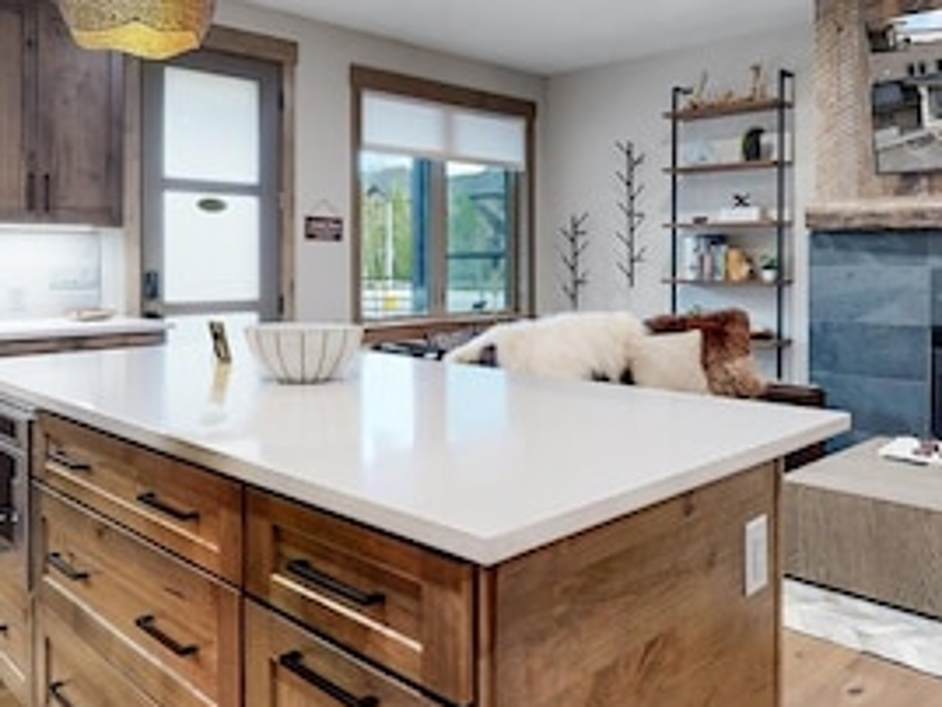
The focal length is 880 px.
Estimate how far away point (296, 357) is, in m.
2.098
